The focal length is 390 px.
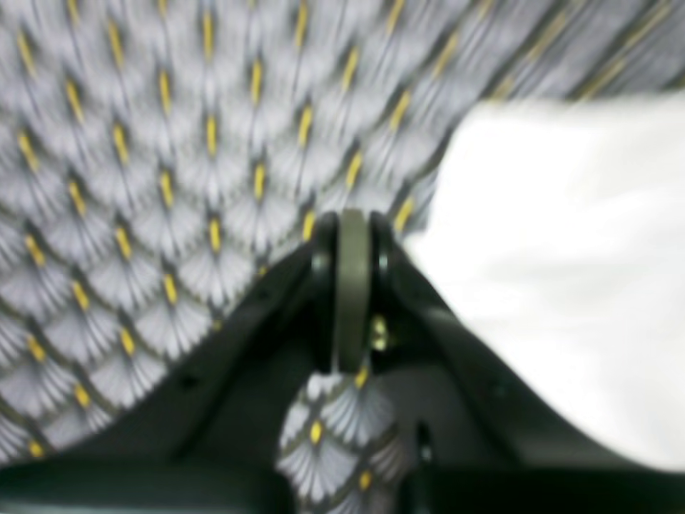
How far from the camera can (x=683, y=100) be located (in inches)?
5.84

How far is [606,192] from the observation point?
14.9cm

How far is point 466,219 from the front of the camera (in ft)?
0.50

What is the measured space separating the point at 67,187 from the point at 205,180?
0.198ft

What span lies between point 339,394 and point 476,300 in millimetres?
64

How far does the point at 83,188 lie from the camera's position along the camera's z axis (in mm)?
163

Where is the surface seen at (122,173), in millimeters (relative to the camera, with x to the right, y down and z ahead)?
(-92, -35, 162)

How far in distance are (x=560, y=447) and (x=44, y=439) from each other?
18.9 centimetres

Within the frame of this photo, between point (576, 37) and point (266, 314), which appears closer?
point (266, 314)

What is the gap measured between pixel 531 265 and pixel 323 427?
0.333 ft

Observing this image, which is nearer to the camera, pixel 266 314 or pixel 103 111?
pixel 266 314

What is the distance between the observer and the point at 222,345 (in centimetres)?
7.0

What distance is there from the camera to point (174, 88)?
16.3cm

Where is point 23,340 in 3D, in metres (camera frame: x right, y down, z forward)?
(-0.132, 0.035, 0.159)

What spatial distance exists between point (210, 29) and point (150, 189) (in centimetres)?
7.2

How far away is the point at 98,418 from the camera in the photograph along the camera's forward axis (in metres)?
0.15

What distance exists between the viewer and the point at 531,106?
0.499 ft

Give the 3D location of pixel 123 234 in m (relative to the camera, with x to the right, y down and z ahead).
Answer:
(-0.090, -0.009, 0.160)

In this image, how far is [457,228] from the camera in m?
0.15

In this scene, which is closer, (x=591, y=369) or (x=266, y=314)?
(x=266, y=314)
